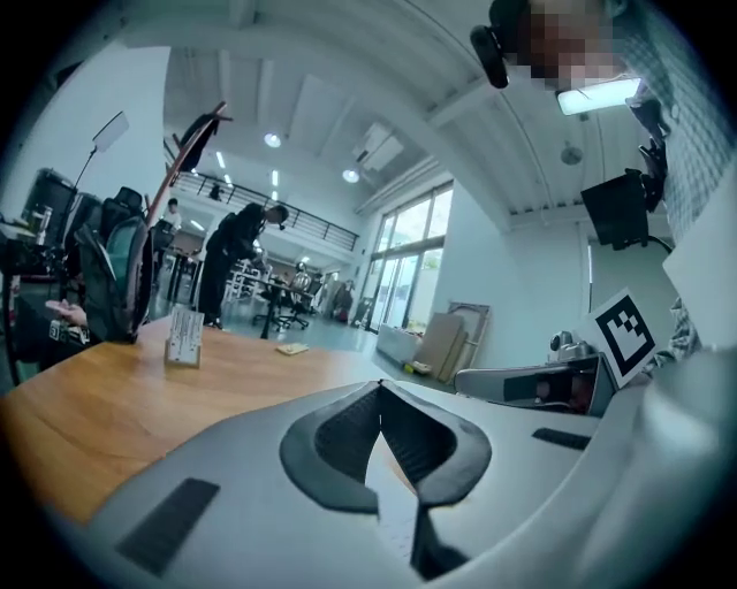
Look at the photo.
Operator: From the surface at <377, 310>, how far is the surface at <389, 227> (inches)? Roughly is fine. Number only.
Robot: 108
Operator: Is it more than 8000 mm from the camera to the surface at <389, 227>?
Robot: No.
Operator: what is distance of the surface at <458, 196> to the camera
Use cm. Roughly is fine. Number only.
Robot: 321
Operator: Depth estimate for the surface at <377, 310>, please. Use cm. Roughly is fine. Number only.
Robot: 478
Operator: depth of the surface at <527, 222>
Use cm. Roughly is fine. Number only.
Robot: 195
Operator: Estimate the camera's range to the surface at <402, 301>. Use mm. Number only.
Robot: 4149
